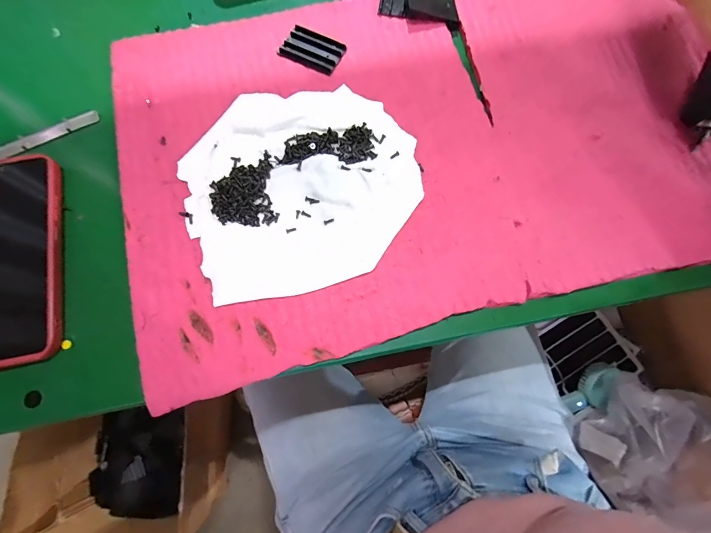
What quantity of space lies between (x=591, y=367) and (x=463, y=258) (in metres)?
0.760

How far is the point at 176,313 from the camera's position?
0.261m

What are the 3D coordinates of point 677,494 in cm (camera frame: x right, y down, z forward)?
(62.1, 43.8, 67.9)

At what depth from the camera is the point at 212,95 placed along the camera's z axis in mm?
313

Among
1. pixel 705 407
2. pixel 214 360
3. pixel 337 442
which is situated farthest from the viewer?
pixel 705 407

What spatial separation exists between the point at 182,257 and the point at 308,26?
0.241 m

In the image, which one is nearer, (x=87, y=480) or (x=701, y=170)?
(x=701, y=170)

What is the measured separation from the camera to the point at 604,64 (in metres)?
0.335

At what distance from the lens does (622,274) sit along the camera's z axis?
10.95 inches

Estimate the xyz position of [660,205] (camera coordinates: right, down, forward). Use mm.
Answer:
(258, -52, 299)

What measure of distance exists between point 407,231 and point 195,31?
0.278m

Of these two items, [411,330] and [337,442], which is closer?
[411,330]

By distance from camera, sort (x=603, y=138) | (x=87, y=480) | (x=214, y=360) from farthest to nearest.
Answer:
(x=87, y=480) → (x=603, y=138) → (x=214, y=360)

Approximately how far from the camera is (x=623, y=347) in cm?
89.0

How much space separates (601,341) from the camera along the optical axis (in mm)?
896

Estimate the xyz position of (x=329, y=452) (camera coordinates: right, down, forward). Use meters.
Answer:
(-0.034, 0.238, 0.451)

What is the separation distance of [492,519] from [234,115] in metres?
0.412

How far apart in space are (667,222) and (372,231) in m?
0.246

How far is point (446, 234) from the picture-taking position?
0.283 meters

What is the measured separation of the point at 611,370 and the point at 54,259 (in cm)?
99.6

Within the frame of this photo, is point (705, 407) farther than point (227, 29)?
Yes

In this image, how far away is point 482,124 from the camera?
0.313 meters

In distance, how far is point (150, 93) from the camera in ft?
1.017
